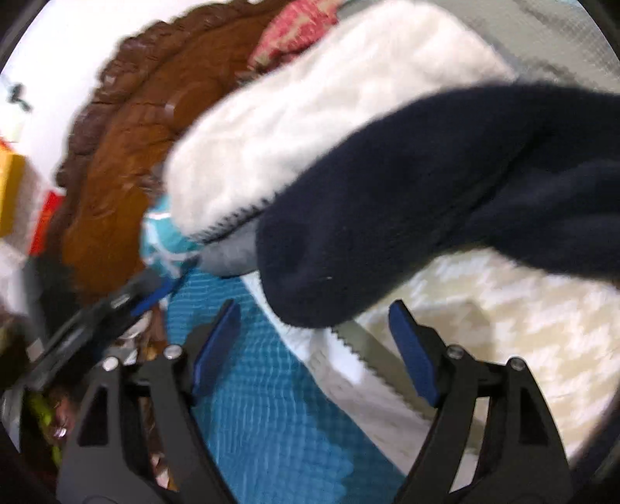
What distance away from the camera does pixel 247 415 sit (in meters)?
0.21

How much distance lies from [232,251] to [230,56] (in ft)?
2.51

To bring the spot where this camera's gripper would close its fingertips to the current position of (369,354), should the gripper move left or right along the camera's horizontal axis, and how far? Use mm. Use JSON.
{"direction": "right", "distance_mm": 45}

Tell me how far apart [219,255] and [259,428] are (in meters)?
0.25

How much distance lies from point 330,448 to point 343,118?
31.0cm

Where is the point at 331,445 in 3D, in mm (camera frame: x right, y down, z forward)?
(15, 161, 147)

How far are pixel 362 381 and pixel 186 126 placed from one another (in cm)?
83.5

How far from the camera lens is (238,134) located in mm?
331

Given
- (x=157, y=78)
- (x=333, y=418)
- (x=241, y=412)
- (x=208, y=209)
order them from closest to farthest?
(x=333, y=418), (x=241, y=412), (x=208, y=209), (x=157, y=78)

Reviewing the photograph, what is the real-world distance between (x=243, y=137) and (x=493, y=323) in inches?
14.63

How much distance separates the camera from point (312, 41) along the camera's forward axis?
419mm

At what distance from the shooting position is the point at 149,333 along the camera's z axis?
0.50m

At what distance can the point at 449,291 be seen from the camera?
0.17 m

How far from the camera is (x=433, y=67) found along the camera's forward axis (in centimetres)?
15.9

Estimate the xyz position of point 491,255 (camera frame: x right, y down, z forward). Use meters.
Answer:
(0.143, 0.006, 0.154)

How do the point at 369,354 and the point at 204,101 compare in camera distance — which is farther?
the point at 204,101

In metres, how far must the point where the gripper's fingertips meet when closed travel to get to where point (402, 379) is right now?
0.09

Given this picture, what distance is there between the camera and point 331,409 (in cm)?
16.8

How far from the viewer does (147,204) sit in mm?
649

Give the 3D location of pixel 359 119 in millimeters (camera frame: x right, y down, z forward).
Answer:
(47, -129, 214)

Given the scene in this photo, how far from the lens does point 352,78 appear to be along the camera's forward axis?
0.22 m

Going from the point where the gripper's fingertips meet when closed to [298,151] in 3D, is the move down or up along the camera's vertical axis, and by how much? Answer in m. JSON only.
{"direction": "up", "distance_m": 0.143}

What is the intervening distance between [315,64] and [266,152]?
0.502ft

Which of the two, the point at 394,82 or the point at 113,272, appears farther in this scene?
the point at 113,272

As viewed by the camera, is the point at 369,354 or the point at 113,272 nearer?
the point at 369,354

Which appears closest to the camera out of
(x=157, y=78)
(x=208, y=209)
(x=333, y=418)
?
(x=333, y=418)

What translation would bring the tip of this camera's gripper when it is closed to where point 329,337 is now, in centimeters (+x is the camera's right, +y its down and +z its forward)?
(1.4, 4.6, 8.2)
